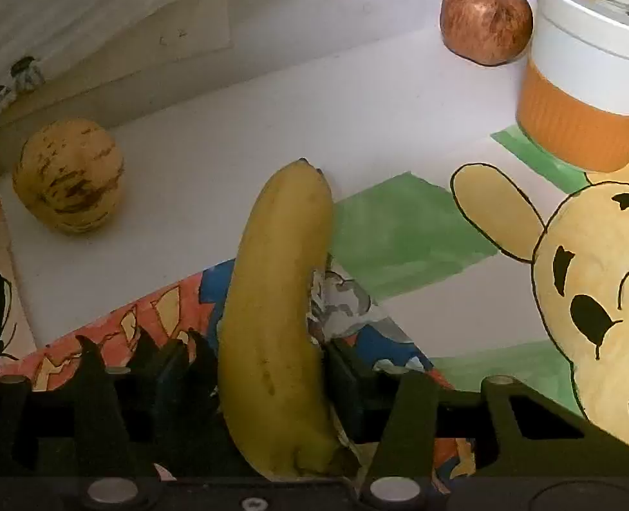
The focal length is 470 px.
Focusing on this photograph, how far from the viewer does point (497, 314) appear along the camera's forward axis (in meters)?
0.184

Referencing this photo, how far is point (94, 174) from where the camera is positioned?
0.189 meters

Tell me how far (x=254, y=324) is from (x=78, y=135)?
4.63 inches

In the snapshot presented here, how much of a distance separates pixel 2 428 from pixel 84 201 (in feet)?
0.475

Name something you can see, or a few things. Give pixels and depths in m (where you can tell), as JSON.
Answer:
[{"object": "red apple", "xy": [485, 20], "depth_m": 0.271}, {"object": "yellow banana", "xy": [282, 307], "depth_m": 0.152}, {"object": "orange band", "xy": [586, 120]}]

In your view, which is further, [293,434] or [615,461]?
[293,434]

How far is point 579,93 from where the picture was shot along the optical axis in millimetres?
206

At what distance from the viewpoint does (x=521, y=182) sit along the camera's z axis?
0.231 metres

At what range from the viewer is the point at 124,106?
10.19 inches

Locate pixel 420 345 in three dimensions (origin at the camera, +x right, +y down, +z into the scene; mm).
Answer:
(40, 33, 174)

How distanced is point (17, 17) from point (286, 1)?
0.529 feet

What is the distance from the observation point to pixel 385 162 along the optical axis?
24.0 cm

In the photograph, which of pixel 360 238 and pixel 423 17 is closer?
pixel 360 238

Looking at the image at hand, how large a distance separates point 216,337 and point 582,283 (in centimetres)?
15.9

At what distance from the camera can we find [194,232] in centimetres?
21.1

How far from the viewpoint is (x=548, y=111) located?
23.0cm

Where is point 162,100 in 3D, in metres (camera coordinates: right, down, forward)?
(-0.090, -0.093, 0.269)

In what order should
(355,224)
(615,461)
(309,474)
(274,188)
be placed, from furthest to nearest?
(355,224) → (274,188) → (309,474) → (615,461)
